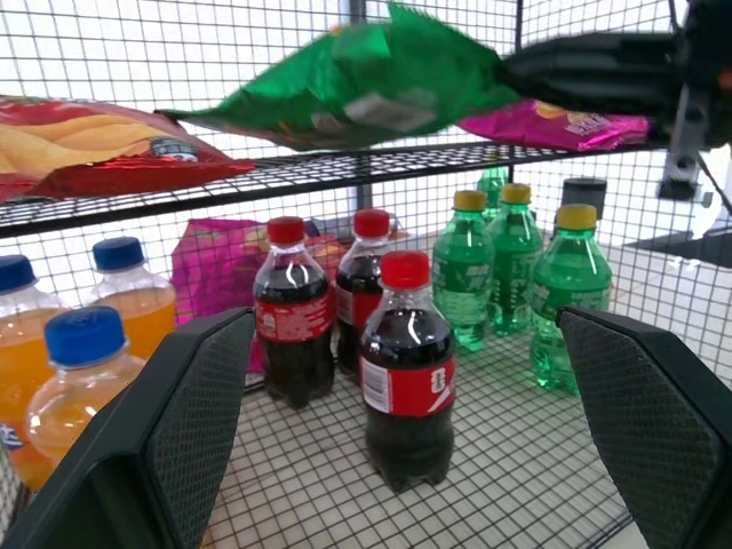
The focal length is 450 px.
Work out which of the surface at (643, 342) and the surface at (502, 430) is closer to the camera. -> The surface at (643, 342), by the look of it.
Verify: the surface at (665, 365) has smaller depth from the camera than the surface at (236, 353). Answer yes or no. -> yes
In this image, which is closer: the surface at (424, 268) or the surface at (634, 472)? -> The surface at (634, 472) is closer.
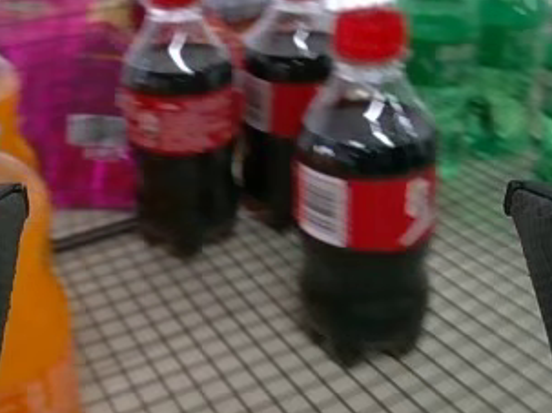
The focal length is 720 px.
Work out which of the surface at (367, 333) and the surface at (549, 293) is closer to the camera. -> The surface at (549, 293), by the look of it.
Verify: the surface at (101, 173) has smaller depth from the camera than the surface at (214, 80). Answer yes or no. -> no
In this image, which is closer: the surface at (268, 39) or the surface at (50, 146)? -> The surface at (268, 39) is closer.
